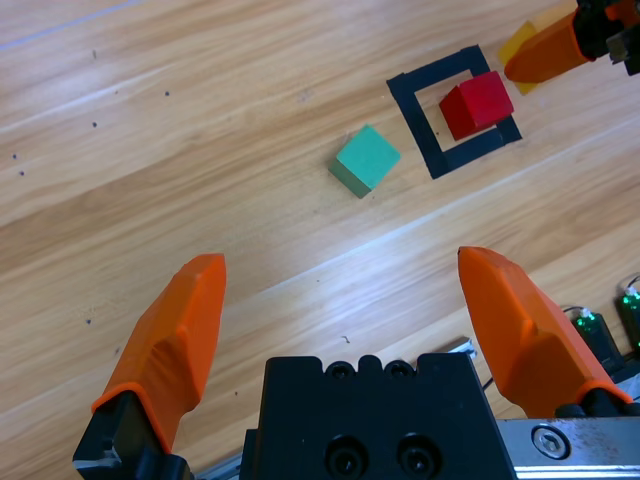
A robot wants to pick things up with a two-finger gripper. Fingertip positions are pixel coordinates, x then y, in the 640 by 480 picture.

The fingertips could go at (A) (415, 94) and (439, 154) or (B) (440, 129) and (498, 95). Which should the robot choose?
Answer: B

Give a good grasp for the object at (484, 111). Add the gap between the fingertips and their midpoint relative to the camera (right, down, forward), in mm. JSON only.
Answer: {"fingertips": [[456, 68], [478, 157]], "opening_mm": 86, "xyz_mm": [138, -121, 363]}

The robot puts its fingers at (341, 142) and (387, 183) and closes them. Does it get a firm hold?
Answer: Yes

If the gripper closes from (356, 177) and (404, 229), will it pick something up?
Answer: No

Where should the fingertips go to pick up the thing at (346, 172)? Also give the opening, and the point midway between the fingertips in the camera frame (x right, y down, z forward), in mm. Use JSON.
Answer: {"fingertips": [[334, 142], [387, 190]], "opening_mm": 62, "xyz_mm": [37, -67, 347]}

